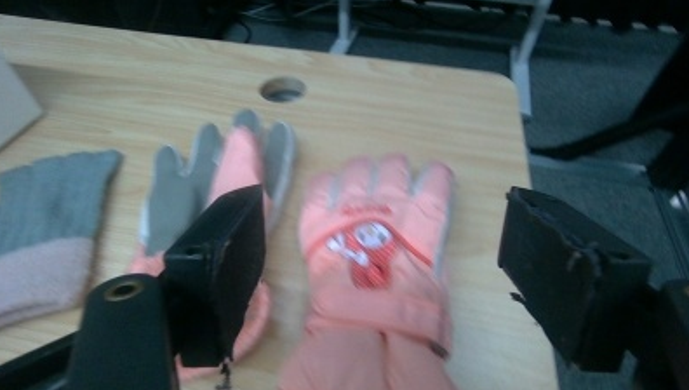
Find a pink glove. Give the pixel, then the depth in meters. (373,239), 0.23 metres
